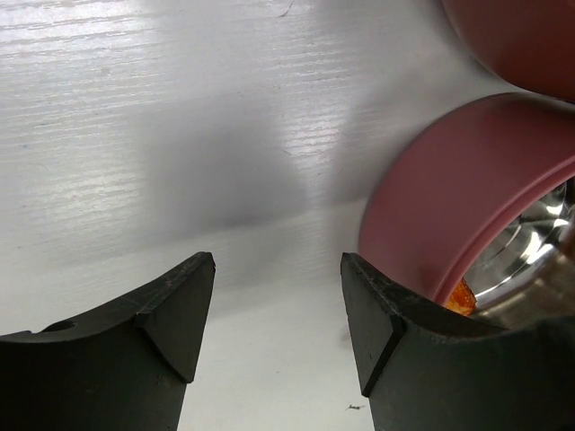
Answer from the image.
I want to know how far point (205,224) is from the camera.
16.4 cm
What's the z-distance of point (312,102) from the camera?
14.8 cm
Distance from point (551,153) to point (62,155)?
17.9 cm
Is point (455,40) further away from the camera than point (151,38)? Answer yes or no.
yes
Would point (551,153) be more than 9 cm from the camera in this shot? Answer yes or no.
yes
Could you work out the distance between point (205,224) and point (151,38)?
7.8 cm
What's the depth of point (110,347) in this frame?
6.5 cm
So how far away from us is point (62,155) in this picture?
13.5 cm
